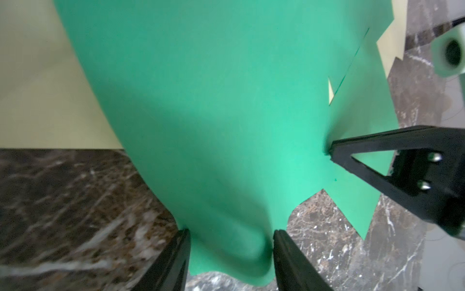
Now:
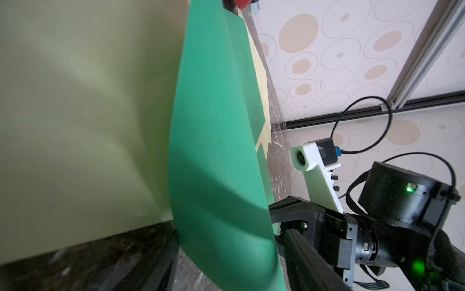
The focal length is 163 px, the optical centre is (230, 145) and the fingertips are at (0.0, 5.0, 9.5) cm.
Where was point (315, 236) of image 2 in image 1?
[457, 172]
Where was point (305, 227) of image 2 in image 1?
[436, 159]
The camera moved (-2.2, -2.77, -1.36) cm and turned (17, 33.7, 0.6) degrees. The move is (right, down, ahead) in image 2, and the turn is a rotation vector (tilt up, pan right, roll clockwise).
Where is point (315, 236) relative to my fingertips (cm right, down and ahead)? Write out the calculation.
Match in image 1: (457, 172)
Lens distortion: small, but non-square pixels can throw off triangulation
Depth ≈ 17.3 cm
Right of the camera ≈ 9.1 cm
Down from the camera ≈ 9.1 cm
From the fingertips = (right, down, depth) − fingertips = (9.1, 9.1, 17.3) − (0.0, 5.0, 9.5) = (9.1, 4.1, 7.8) cm
Between the fingers? no
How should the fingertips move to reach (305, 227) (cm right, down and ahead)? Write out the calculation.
Match in image 1: (436, 159)
Lens distortion: small, but non-square pixels can throw off triangulation
Depth ≈ 17.6 cm
Right of the camera ≈ 8.1 cm
Down from the camera ≈ 8.3 cm
From the fingertips = (right, down, depth) − fingertips = (8.1, 8.3, 17.6) − (0.0, 5.0, 9.5) = (8.1, 3.3, 8.1) cm
Between the fingers? no
